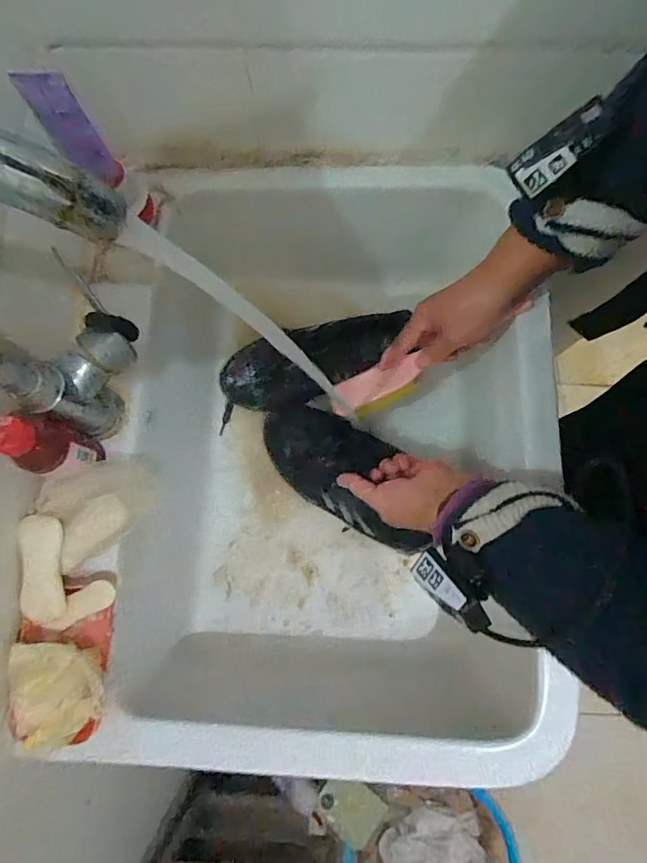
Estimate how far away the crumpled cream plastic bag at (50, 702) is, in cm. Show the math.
Edges: (55, 642), (55, 749)
Real size ≈ 8.5 cm
Size in the image = 749 - 642 = 107 px
Focal length ≈ 470 px
Distance from the camera = focal length · real size / size in the image = 470 · 8.5 / 107 = 37.3 cm
